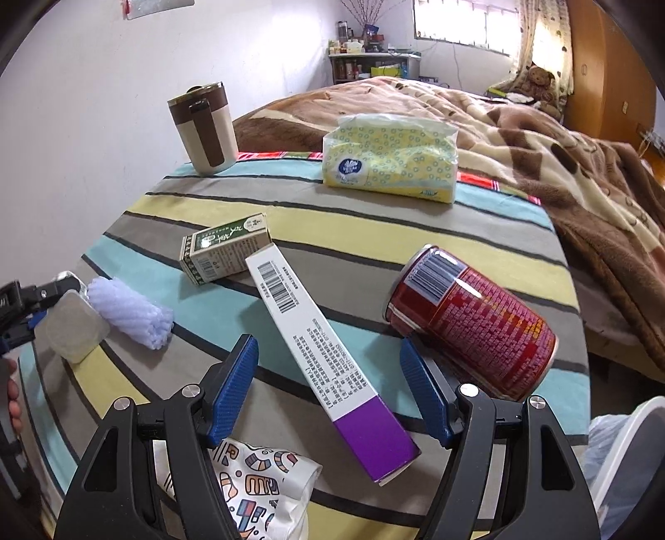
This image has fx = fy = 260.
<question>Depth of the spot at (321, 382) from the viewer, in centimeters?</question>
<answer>9.6 centimeters</answer>
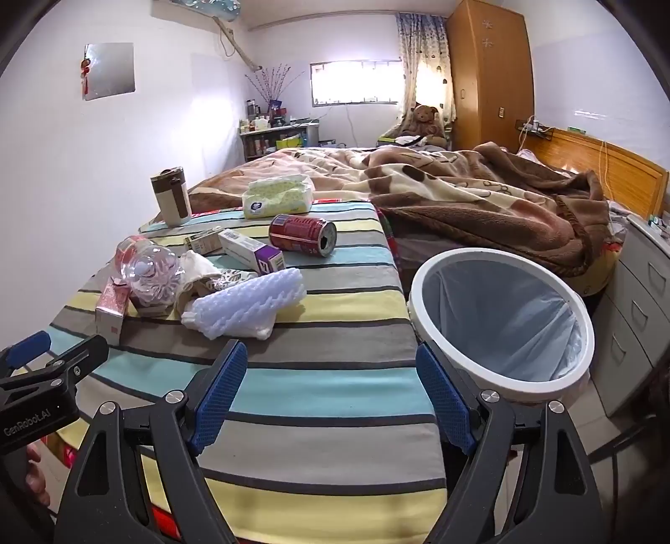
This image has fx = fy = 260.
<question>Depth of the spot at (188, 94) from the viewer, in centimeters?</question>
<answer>135.9 centimeters</answer>
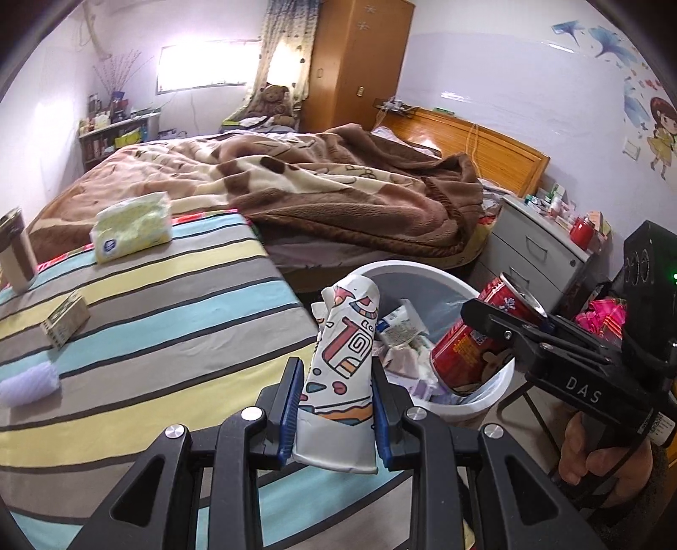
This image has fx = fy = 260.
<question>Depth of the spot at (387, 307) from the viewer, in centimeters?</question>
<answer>39.2 centimeters</answer>
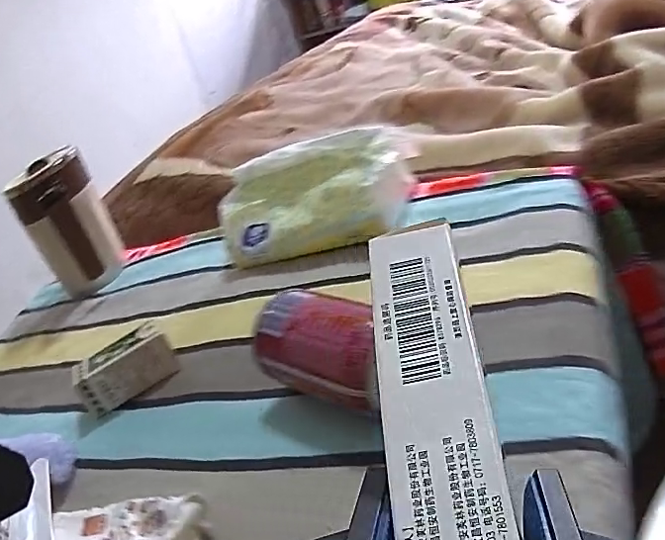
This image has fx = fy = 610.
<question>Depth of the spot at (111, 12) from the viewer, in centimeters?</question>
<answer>165.7 centimeters</answer>
